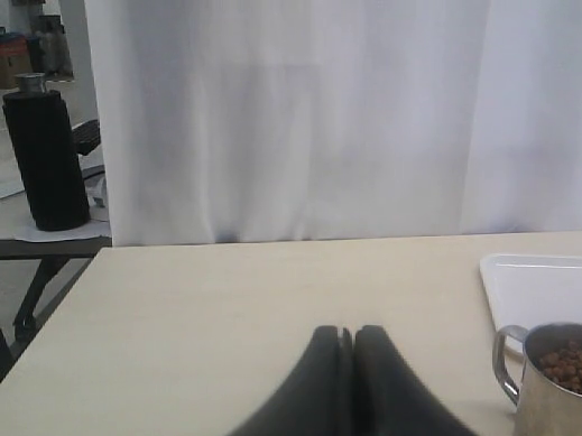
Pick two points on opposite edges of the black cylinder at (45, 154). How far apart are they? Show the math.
Actual span: about 17.8 cm
Opposite edges: (30, 92), (64, 229)
Span in the image = sqrt((64 - 30)^2 + (229 - 92)^2) = 141 px
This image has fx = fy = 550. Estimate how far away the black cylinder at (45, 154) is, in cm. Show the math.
Distance from the camera = focal length * actual span / span in the image = 550 * 17.8 / 141 = 69.4 cm
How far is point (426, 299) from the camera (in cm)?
57.1
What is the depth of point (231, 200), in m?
0.67
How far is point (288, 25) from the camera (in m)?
0.59
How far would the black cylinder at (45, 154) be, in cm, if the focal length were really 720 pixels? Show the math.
Distance from the camera = focal length * actual span / span in the image = 720 * 17.8 / 141 = 90.9 cm
